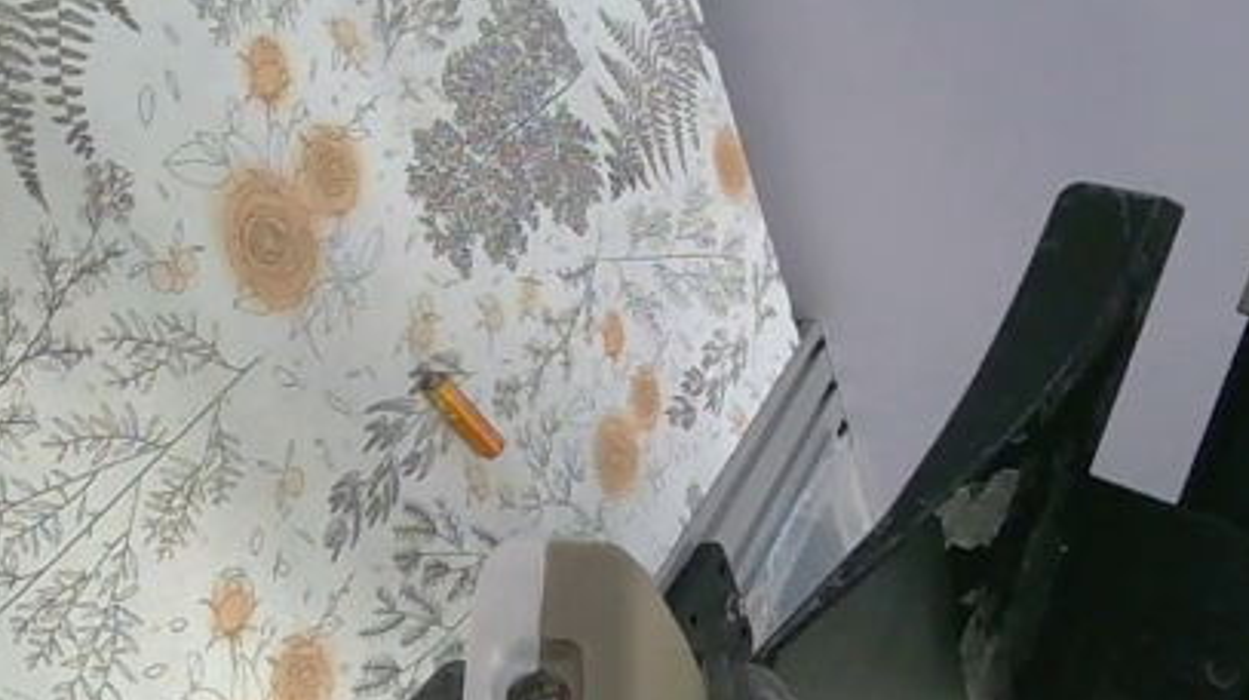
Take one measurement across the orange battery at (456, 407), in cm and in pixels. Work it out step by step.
True span: about 4.3 cm
Edge pixels: (423, 371), (499, 456)
Span in the image = sqrt((499 - 423)^2 + (456 - 371)^2) = 114 px
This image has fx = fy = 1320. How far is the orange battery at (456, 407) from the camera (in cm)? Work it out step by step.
Depth = focal length * true span / span in the image = 1320 * 4.3 / 114 = 49.8 cm
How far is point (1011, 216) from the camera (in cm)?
73.8
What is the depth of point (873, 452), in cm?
86.6
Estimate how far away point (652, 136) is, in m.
0.653
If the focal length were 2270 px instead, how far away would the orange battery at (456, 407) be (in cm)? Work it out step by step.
Depth = focal length * true span / span in the image = 2270 * 4.3 / 114 = 85.6 cm
